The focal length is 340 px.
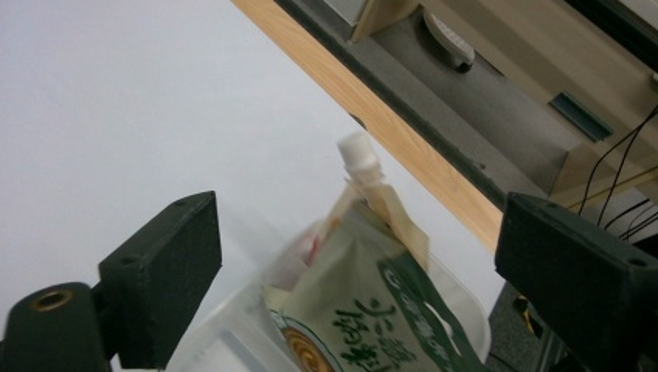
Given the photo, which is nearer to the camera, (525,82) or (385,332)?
(385,332)

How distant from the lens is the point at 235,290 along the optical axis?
0.269 meters

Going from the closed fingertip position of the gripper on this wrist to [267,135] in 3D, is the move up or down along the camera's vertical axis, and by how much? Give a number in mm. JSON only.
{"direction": "up", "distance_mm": 60}

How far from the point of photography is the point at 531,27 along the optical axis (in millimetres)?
1120

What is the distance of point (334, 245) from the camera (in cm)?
19.5

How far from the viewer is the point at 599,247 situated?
0.064m

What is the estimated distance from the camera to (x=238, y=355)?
0.247 metres

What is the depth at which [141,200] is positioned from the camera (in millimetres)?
280

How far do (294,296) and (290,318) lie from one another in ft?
0.050

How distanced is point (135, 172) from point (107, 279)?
262 millimetres

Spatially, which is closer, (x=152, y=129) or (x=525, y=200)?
(x=525, y=200)

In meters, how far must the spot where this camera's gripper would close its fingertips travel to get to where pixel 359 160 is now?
0.064

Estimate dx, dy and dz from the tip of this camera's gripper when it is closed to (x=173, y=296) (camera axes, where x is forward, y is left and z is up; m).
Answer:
(-0.040, 0.042, -0.017)

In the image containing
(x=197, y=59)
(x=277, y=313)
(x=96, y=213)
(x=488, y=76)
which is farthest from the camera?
(x=488, y=76)

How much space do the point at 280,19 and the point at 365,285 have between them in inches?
17.38

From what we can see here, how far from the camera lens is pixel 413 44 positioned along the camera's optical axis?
1.745 m

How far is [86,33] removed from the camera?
1.130ft

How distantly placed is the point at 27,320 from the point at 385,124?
438 millimetres

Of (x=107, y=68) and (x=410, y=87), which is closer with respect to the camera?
(x=107, y=68)

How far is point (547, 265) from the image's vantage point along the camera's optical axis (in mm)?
76

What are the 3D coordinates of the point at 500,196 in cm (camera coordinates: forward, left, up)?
(138.9, -71.2, -4.3)

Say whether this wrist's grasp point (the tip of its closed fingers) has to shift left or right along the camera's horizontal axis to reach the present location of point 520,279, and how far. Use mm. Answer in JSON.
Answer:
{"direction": "right", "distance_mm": 40}

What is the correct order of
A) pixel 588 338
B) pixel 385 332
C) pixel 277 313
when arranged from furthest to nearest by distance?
pixel 277 313, pixel 385 332, pixel 588 338

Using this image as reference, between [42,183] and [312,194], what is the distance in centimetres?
22.2

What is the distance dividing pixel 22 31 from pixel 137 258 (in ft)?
1.298

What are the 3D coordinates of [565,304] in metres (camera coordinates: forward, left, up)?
(0.071, -0.051, -0.025)

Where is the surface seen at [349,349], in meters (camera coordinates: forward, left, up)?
(0.203, -0.013, -0.099)
